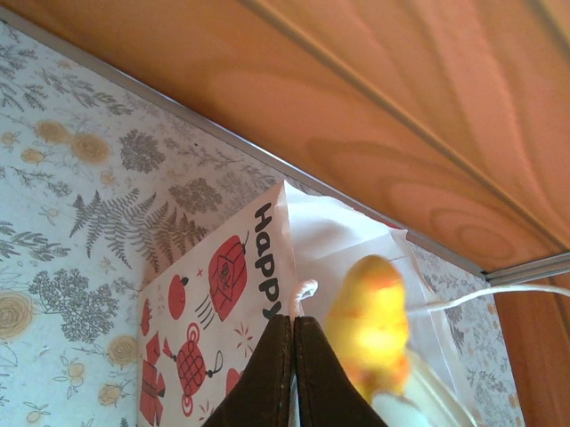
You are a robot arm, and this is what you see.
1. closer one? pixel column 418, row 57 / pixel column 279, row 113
Pixel column 418, row 57.
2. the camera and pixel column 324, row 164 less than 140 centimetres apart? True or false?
True.
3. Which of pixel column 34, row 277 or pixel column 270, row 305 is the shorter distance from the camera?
Pixel column 270, row 305.
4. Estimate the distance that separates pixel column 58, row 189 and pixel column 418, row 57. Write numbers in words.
Forty-six centimetres.
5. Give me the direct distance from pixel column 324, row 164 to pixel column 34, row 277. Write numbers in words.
Forty-seven centimetres.
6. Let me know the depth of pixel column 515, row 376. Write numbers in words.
Eighty-three centimetres.
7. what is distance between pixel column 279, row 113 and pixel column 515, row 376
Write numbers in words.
Eighty-four centimetres.
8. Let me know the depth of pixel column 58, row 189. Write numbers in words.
Thirty-six centimetres.
